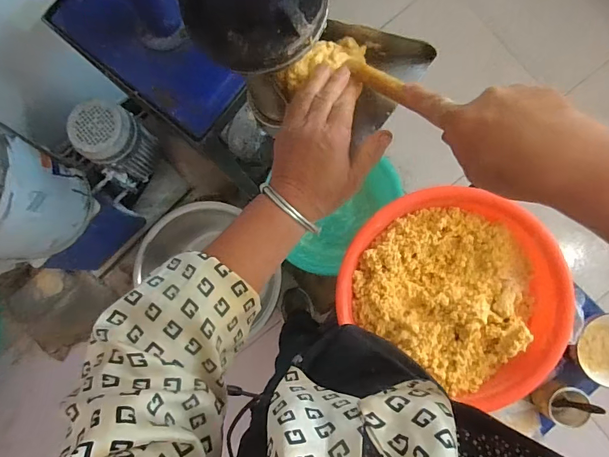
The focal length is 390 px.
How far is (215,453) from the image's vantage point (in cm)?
31.2

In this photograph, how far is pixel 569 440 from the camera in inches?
53.09

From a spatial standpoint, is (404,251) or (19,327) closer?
(404,251)

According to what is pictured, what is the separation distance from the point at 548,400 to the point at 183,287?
839 millimetres

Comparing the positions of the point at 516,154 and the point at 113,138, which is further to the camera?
the point at 113,138

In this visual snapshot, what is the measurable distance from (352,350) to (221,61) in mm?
368

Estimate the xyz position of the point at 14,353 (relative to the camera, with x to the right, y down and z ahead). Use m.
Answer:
(-1.136, 0.492, 1.524)

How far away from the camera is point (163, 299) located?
0.328 m

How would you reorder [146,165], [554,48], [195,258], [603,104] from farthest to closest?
[554,48], [603,104], [146,165], [195,258]

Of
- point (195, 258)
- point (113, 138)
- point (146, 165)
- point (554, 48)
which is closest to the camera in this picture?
point (195, 258)

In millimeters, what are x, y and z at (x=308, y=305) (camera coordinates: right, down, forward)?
(13, 276, 1374)

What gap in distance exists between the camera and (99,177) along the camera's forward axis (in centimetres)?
120.5

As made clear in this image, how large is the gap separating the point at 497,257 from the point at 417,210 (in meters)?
0.184

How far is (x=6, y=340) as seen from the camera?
1.490 m

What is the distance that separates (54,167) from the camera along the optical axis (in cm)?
102.6

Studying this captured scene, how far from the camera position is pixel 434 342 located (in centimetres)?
74.3

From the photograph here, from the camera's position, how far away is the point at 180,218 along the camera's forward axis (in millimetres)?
1215

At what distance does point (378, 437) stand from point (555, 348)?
0.654 meters

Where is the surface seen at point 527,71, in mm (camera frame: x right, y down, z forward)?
(870, -608, 1554)

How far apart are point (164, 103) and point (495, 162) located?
688 mm

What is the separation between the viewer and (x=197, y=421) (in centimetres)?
30.8

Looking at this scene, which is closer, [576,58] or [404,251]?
[404,251]

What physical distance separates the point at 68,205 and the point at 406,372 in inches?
39.16
